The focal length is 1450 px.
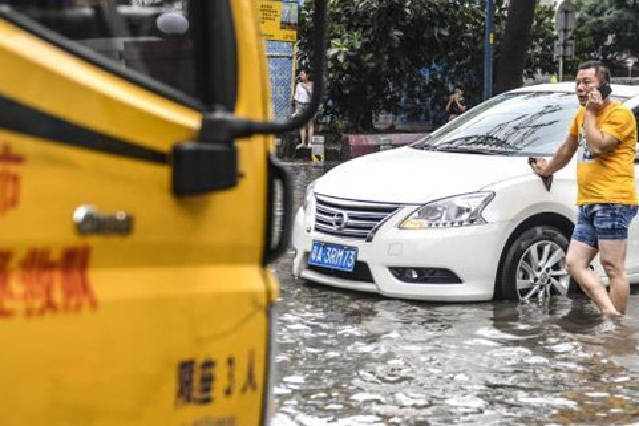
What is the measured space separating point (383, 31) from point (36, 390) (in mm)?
24725

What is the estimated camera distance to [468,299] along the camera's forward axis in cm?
922

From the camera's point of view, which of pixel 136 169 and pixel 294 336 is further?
pixel 294 336

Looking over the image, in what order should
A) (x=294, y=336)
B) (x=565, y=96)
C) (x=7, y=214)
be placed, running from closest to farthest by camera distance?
(x=7, y=214)
(x=294, y=336)
(x=565, y=96)

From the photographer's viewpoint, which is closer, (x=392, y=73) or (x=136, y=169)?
(x=136, y=169)

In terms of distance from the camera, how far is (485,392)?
6.95m

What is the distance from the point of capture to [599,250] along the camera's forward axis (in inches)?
340

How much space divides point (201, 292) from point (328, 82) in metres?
24.3

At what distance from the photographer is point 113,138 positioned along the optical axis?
274 centimetres

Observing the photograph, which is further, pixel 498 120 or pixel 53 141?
pixel 498 120

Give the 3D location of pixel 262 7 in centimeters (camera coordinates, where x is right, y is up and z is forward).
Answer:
(-85, 307, 2155)

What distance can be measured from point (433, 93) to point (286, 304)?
19.2 metres

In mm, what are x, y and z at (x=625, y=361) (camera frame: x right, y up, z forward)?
(1640, -799, 7751)

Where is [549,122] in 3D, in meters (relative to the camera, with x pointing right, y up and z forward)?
(1.62, 0.64, 10.17)

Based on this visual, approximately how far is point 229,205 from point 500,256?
6.36m

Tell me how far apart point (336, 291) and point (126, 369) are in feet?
23.6

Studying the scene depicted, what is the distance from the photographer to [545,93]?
1066 centimetres

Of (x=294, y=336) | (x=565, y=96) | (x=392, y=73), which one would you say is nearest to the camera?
(x=294, y=336)

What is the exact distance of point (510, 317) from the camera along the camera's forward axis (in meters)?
8.93

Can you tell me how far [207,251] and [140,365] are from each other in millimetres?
335

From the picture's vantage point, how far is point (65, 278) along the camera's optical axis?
8.63 ft

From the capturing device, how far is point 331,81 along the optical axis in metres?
27.4

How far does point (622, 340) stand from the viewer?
8.35m
